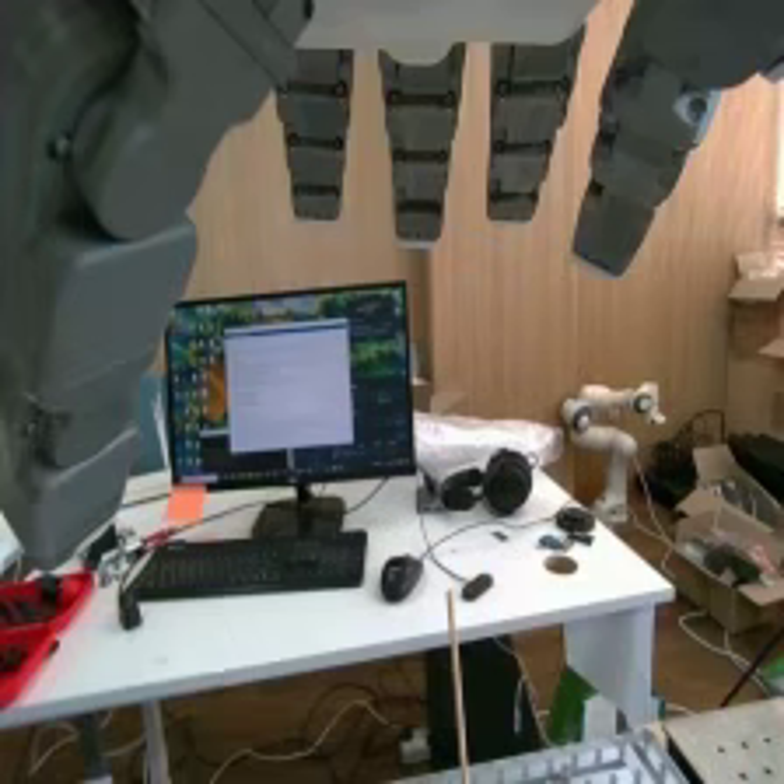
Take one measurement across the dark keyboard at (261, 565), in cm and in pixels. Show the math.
Real size ~ 42.6 cm
Edge pixels: (140, 573), (360, 560)
Size in the image = sqrt((360 - 140)**2 + (573 - 560)**2) = 220 px
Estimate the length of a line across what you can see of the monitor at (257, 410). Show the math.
Real size ~ 53.1 cm
Edge pixels: (168, 415), (409, 403)
Size in the image = sqrt((409 - 168)**2 + (415 - 403)**2) = 241 px
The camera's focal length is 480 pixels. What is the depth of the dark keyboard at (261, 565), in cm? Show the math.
Depth = focal length * real size / size in the image = 480 * 42.6 / 220 = 92.9 cm
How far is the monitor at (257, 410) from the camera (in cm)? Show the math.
Depth = focal length * real size / size in the image = 480 * 53.1 / 241 = 105.8 cm
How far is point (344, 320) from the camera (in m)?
1.050
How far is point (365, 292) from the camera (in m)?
1.050
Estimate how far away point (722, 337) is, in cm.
302.8
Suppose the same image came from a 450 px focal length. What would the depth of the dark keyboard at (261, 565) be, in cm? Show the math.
Depth = focal length * real size / size in the image = 450 * 42.6 / 220 = 87.1 cm
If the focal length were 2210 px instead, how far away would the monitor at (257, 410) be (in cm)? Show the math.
Depth = focal length * real size / size in the image = 2210 * 53.1 / 241 = 486.9 cm
